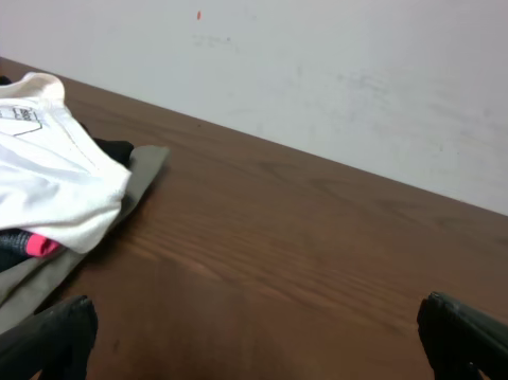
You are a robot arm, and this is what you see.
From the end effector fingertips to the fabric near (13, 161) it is 0.23 metres.
